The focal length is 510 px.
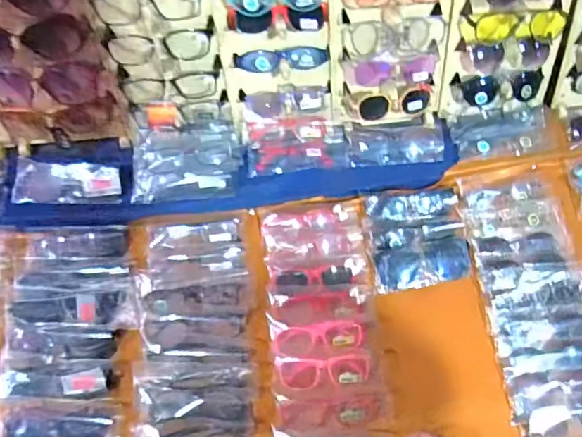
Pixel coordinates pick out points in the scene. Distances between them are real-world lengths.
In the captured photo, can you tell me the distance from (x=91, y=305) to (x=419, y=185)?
509mm

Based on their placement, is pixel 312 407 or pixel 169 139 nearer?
pixel 312 407

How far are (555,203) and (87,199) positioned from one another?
27.90 inches

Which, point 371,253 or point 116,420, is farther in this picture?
point 371,253

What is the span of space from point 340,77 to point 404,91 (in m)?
0.10

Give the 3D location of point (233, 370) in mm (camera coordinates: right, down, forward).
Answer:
(-72, 194, 674)

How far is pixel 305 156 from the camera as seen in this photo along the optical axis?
764 millimetres

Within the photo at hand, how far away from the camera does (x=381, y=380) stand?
67.1 cm

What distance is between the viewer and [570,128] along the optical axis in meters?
0.77

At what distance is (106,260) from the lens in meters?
0.77

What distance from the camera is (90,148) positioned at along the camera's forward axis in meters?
0.80

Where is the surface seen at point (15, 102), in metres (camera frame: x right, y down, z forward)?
(-0.374, -0.160, 0.724)

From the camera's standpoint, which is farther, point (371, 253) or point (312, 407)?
point (371, 253)

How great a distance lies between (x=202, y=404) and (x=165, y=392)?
0.05 m

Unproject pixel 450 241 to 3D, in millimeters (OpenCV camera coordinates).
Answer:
(242, 35, 758)

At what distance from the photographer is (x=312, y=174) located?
0.77 metres

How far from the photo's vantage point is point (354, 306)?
0.72 metres

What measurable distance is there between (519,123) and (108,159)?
642 millimetres

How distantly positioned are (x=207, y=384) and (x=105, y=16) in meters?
0.49

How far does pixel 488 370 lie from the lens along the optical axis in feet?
2.25

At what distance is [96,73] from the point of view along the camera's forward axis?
27.81 inches
